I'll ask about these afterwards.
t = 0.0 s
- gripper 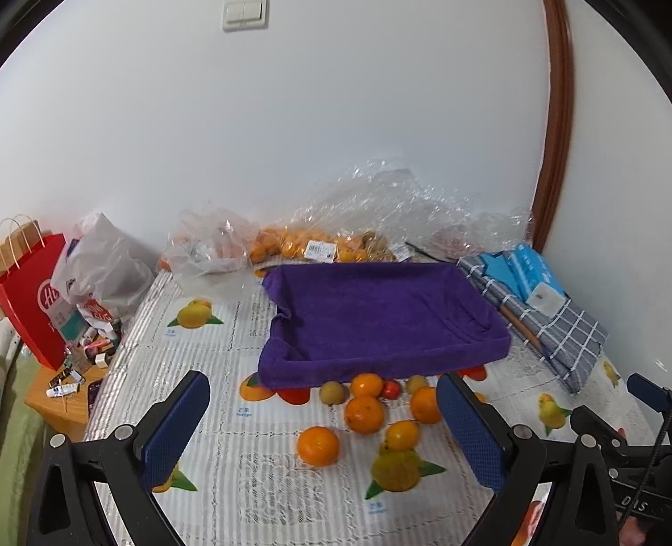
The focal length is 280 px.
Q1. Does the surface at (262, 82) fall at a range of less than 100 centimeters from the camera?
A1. Yes

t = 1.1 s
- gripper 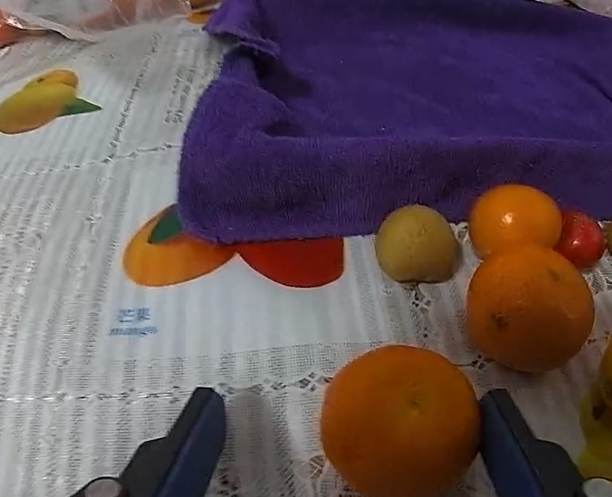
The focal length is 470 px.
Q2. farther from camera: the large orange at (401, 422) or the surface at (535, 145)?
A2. surface at (535, 145)

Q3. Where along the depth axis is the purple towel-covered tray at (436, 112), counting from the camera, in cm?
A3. 23.1

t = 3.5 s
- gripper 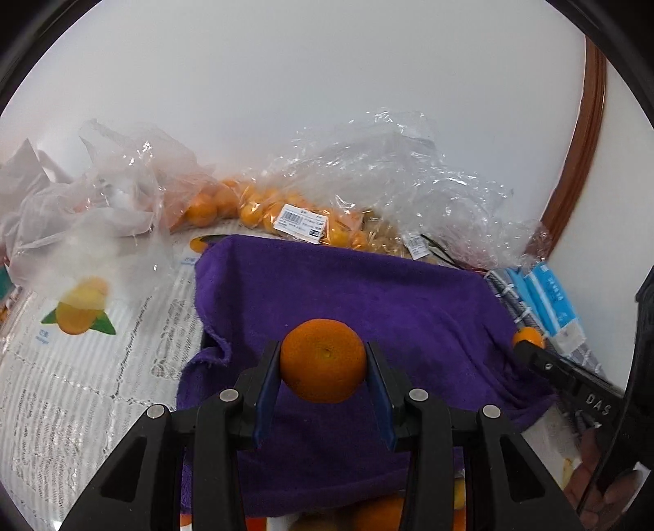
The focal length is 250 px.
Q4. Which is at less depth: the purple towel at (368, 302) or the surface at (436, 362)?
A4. surface at (436, 362)

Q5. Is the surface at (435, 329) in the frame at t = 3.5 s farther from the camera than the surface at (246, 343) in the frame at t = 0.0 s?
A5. No

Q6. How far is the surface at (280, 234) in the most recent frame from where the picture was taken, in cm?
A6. 29.3

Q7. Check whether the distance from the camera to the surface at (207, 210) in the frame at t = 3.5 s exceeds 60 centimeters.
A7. No

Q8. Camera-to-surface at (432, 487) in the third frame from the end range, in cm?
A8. 19.5

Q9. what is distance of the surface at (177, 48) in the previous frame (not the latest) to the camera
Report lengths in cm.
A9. 29.4

